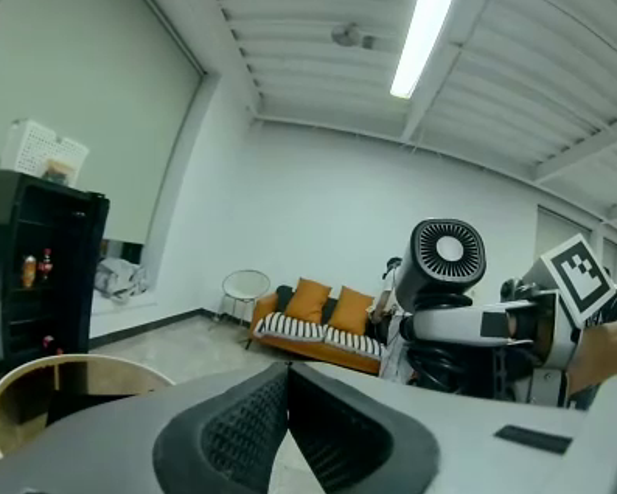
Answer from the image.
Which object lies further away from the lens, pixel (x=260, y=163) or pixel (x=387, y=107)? pixel (x=260, y=163)
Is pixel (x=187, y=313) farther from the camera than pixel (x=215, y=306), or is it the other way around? pixel (x=215, y=306)
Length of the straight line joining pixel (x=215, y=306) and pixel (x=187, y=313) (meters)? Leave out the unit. 0.42
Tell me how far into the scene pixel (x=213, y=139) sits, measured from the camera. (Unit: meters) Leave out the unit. 2.18
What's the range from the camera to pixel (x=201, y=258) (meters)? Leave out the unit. 2.51
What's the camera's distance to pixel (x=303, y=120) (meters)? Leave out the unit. 2.81
